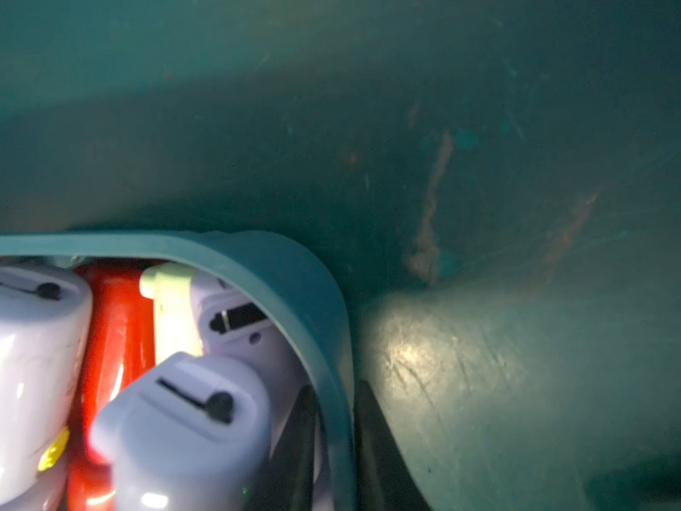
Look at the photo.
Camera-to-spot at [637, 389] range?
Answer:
Relative to the camera, the spot at [637, 389] sits at a depth of 118 mm.
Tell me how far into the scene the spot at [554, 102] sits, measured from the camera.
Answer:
From where the picture was taken, the spot at [554, 102] is about 103 mm away.
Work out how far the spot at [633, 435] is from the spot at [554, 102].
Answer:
A straight line from the spot at [633, 435] to the spot at [554, 102] would be 125 mm long.
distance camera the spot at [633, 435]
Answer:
Judging by eye, the spot at [633, 435] is 122 mm from the camera.
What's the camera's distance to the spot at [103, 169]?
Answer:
The distance from the camera to the spot at [103, 169] is 145 mm.
